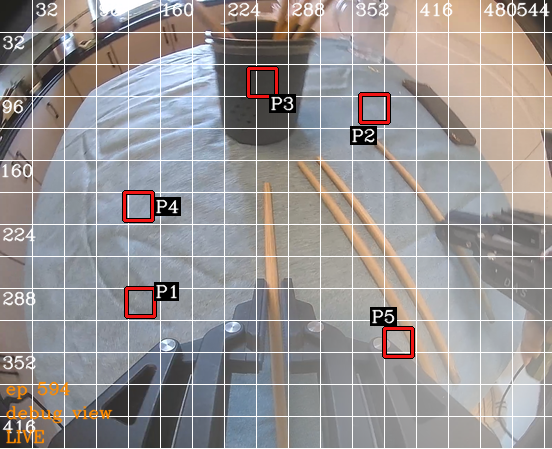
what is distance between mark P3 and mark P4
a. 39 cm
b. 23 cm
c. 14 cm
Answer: c
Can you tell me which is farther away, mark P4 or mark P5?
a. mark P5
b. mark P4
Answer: b
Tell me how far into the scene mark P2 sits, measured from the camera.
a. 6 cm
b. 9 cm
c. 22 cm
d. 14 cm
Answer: c
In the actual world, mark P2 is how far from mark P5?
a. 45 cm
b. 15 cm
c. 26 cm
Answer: c
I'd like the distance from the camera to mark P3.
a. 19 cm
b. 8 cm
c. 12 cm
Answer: c
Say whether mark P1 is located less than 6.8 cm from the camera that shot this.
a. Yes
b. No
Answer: b
